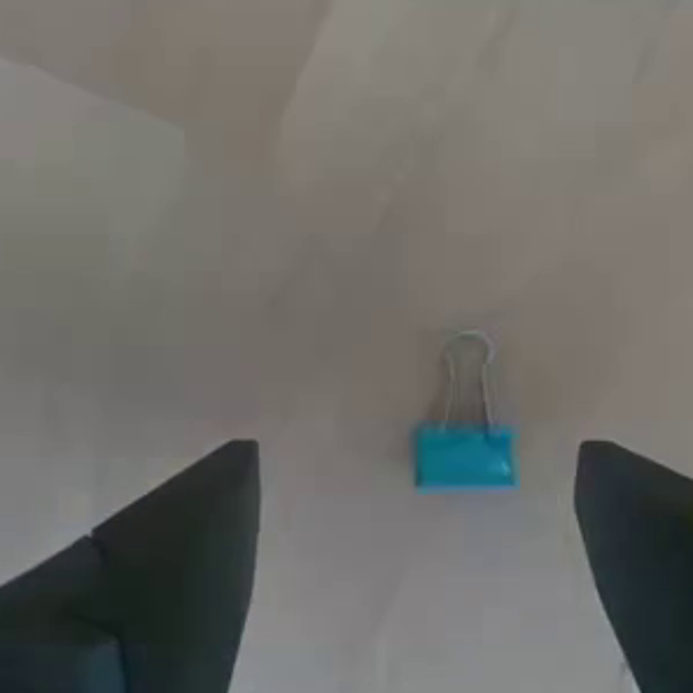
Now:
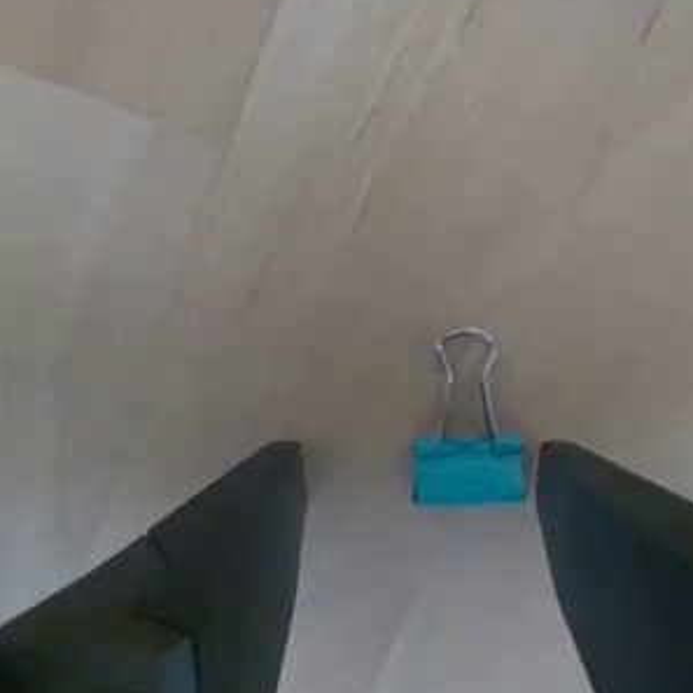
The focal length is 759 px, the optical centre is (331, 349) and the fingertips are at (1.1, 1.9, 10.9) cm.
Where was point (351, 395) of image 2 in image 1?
[357, 388]
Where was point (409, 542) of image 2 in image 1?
[409, 518]
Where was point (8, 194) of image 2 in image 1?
[57, 201]
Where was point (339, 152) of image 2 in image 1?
[355, 174]
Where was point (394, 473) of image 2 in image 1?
[397, 457]
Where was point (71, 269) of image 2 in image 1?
[111, 270]
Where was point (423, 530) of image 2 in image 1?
[423, 508]
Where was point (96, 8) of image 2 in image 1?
[144, 38]
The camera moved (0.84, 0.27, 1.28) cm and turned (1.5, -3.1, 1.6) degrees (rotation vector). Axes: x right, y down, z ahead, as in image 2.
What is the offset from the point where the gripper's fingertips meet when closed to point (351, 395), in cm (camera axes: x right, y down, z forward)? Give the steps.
Same point in image 1: (357, 388)
Lens distortion: small
Corrected for the turn = (357, 388) rotated by (-1.5, 3.1, -1.6) degrees = (400, 407)
Parallax in x = 400 - 351 = 49 px
Pixels from centre = 400 - 331 = 69 px
Depth = (focal length * move right - pixels from centre * move ahead) / parallax = (759 * 0.84 - 69 * 1.28) / 49 = (637.56 - 88.32) / 49 = 549.24 / 49 = 11.2 cm
Right of the camera = (x - centre x) * depth / focal length = (351 - 331) * 11.2 / 759 = 0.3 cm
Down from the camera = (y - centre y) * depth / focal length = (395 - 349) * 11.2 / 759 = 0.7 cm
From the fingertips = (right, down, depth) - fingertips = (0.3, 0.7, 11.2) - (1.1, 1.9, 10.9) = (-0.8, -1.2, 0.3) cm
Between the fingers? maybe
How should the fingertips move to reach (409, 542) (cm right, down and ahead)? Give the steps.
Same point in image 1: (409, 518)
Lens distortion: small
Corrected for the turn = (409, 518) rotated by (-1.5, 3.1, -1.6) degrees = (456, 537)
Parallax in x = 456 - 409 = 47 px
Pixels from centre = 456 - 331 = 125 px
Depth = (focal length * move right - pixels from centre * move ahead) / parallax = (759 * 0.84 - 125 * 1.28) / 47 = (637.56 - 160) / 47 = 477.56 / 47 = 10.2 cm
Right of the camera = (x - centre x) * depth / focal length = (409 - 331) * 10.2 / 759 = 1.0 cm
Down from the camera = (y - centre y) * depth / focal length = (542 - 349) * 10.2 / 759 = 2.6 cm
From the fingertips = (right, down, depth) - fingertips = (1.0, 2.6, 10.2) - (1.1, 1.9, 10.9) = (-0.1, 0.7, -0.7) cm
Between the fingers? yes
